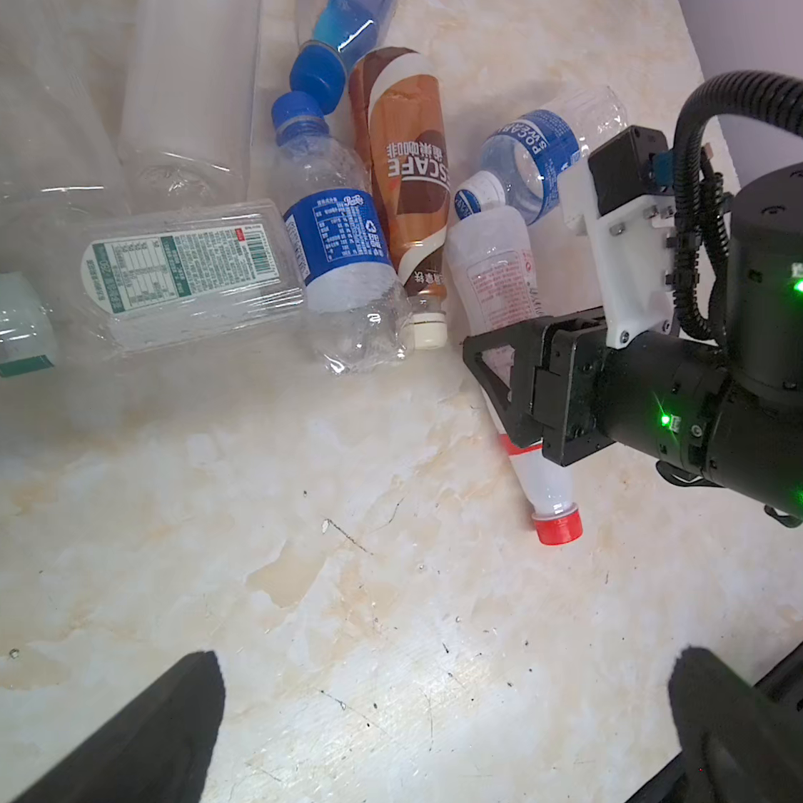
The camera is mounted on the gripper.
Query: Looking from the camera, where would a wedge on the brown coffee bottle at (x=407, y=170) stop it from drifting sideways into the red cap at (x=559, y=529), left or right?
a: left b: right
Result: b: right
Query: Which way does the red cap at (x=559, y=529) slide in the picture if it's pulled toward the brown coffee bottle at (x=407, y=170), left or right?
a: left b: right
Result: a: left
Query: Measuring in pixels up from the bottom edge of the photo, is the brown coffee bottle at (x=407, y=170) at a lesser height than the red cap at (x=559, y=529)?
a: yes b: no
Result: b: no
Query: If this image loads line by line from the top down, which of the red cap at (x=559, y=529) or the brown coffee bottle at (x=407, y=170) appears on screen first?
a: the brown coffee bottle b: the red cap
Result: a: the brown coffee bottle
